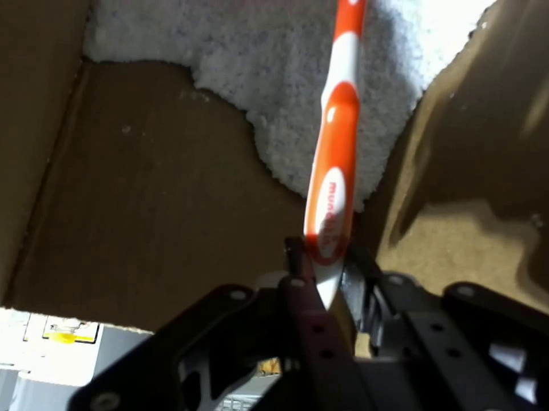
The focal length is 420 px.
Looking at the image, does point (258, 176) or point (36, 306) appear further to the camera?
point (258, 176)

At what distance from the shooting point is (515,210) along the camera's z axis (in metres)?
0.148

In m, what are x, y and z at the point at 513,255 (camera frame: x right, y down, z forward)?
(0.079, 0.017, 0.145)

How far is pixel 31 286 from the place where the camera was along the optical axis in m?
0.133

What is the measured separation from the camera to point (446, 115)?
0.186m

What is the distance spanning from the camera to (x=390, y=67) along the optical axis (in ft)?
0.663

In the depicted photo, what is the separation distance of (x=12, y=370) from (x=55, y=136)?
1581 mm

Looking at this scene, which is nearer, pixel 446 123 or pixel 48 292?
pixel 48 292

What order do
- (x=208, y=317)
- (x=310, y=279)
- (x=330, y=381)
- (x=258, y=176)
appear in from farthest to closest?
(x=258, y=176)
(x=310, y=279)
(x=208, y=317)
(x=330, y=381)

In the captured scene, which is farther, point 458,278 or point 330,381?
point 458,278

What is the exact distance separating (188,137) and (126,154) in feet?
0.100

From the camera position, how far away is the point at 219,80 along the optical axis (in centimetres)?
19.6

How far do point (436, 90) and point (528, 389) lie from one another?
5.30 inches

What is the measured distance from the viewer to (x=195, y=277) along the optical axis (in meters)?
0.168

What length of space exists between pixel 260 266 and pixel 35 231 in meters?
0.092

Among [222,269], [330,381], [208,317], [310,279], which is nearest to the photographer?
[330,381]

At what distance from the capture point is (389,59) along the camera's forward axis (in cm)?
20.1

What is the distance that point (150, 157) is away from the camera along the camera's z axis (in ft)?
0.562

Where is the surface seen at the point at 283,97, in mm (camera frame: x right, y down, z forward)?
(4, -51, 200)

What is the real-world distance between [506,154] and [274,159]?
0.097 meters

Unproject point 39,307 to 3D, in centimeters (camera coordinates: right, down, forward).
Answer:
(-7.6, 3.3, 13.2)

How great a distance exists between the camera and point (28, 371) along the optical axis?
3.146ft
